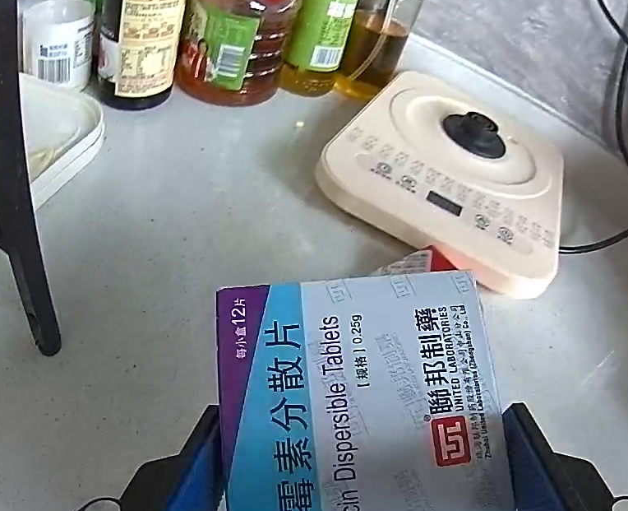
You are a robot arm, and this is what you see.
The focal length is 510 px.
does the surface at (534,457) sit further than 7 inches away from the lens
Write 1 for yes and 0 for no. 0
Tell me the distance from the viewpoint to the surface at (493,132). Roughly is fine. About 15 inches.
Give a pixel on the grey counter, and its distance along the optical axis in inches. (168,269), 10 inches
